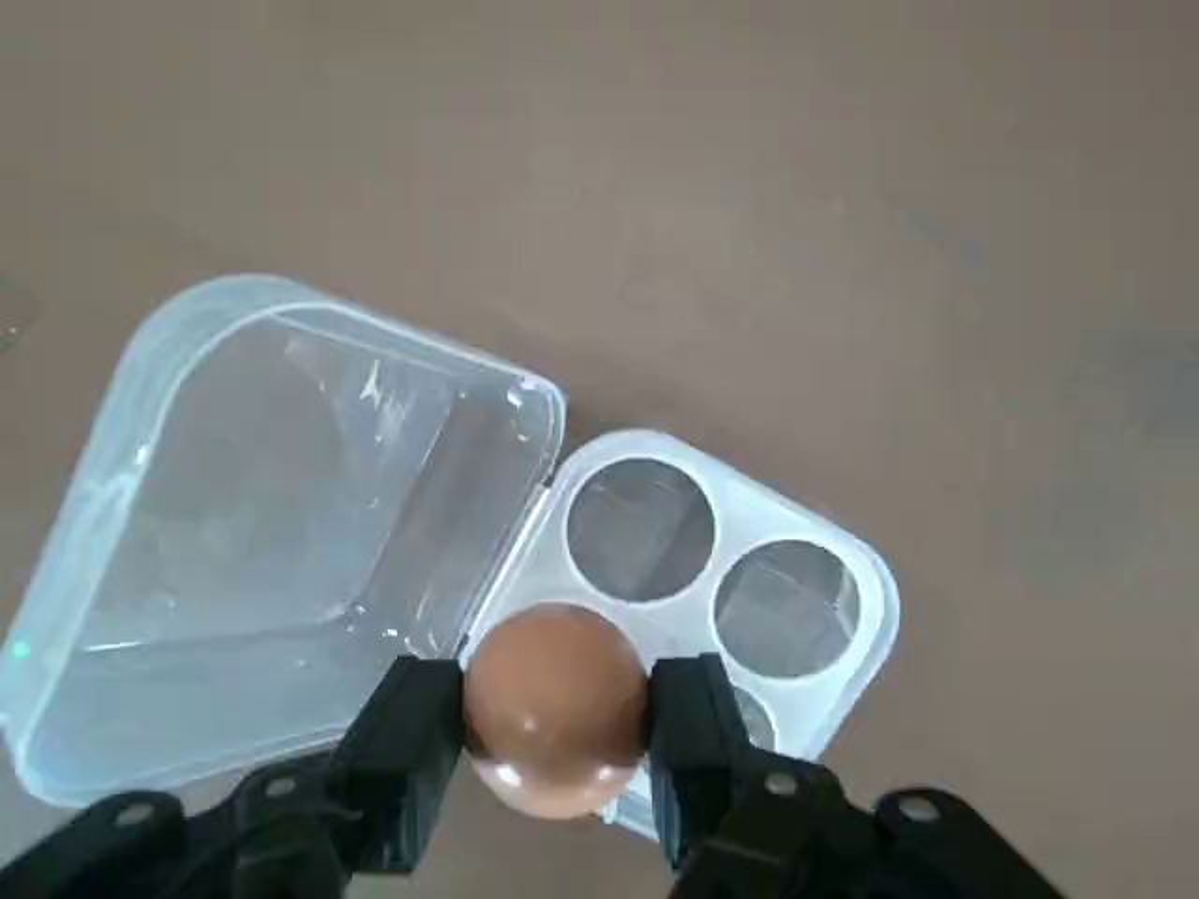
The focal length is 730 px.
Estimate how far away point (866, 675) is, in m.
0.20
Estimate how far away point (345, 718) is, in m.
0.18
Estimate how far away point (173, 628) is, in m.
0.15
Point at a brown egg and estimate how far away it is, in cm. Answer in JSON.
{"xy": [555, 701], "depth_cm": 12.6}
